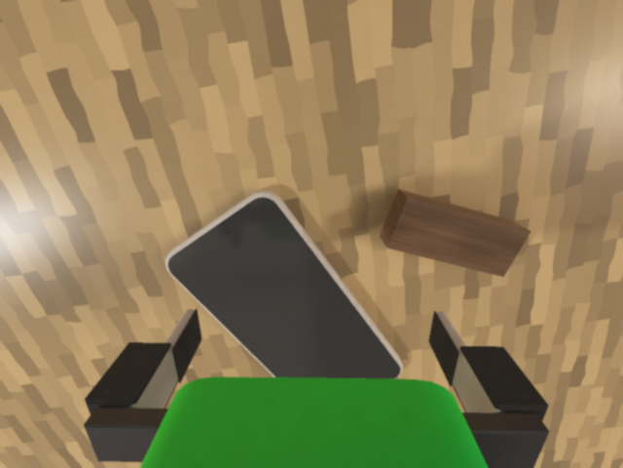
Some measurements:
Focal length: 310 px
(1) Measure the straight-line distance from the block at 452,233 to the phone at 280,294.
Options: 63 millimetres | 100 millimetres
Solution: 100 millimetres
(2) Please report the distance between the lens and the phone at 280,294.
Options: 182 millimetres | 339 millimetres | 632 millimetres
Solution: 182 millimetres
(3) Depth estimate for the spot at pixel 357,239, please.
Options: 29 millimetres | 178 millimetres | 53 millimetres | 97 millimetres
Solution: 178 millimetres
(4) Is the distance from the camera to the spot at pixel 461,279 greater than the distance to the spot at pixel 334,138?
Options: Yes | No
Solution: Yes
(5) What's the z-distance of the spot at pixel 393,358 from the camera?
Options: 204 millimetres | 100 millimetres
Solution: 204 millimetres
